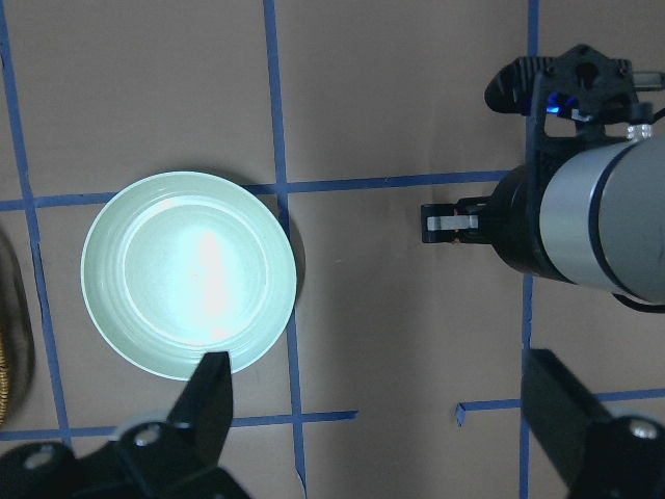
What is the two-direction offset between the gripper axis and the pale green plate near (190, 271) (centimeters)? left: 16.1 centimeters, down: 4.8 centimeters
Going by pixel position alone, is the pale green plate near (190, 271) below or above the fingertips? above
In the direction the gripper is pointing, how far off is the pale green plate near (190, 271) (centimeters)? approximately 29.8 centimeters
